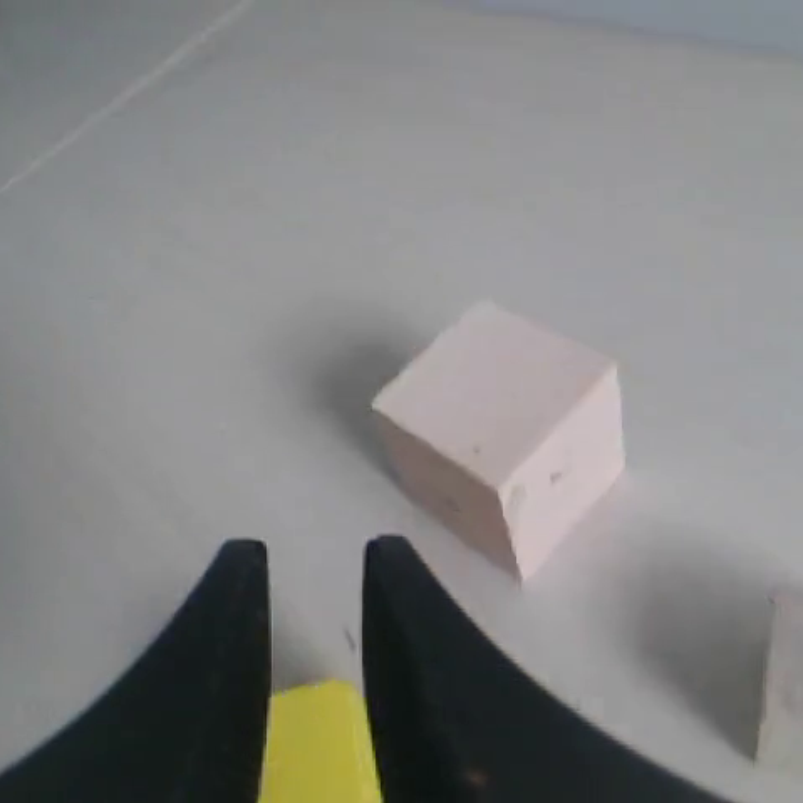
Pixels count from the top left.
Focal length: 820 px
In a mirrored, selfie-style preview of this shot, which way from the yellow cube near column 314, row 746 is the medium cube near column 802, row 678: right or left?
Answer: left
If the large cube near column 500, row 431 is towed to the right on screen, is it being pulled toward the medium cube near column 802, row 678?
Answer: yes
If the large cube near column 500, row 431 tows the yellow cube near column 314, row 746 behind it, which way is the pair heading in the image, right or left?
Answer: right
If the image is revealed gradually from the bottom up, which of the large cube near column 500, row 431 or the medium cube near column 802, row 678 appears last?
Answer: the large cube
